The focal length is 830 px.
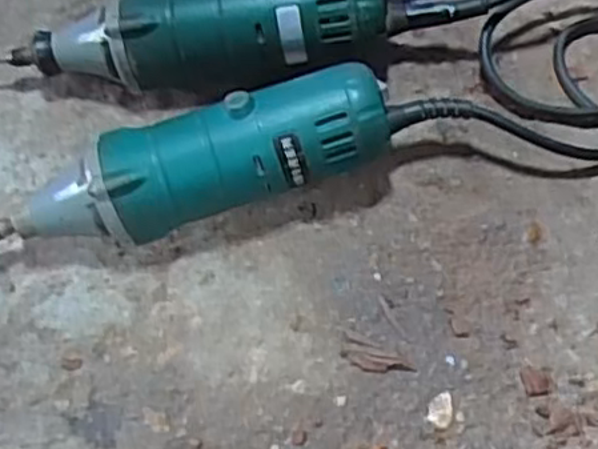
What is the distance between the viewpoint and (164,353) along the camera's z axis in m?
0.417

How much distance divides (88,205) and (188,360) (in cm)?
9.0

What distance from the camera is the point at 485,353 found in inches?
15.88

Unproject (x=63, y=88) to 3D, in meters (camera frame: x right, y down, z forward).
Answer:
(-0.135, -0.078, 0.490)

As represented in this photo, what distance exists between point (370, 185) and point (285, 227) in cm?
5.2

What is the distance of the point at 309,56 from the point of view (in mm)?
452

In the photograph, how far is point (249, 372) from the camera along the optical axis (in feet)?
1.343

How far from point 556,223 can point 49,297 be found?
0.269 m

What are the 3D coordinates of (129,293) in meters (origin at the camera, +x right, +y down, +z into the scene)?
(-0.087, 0.036, 0.434)

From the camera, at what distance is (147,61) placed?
45.6cm

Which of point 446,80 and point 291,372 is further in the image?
point 446,80

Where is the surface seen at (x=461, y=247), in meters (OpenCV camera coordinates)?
(0.086, 0.012, 0.432)

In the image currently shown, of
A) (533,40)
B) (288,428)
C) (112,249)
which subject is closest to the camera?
(288,428)

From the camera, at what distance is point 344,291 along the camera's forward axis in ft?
1.393

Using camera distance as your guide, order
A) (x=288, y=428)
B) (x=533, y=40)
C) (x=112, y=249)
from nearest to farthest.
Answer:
(x=288, y=428), (x=112, y=249), (x=533, y=40)

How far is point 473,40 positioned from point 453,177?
0.311ft

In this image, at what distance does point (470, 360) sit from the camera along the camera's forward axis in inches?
15.79

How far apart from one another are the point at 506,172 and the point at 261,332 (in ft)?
0.531

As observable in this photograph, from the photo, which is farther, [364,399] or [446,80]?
[446,80]

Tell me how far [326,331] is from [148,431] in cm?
9.9

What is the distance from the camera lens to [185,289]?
17.04 inches

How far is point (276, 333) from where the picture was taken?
16.41 inches

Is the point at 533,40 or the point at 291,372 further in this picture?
the point at 533,40
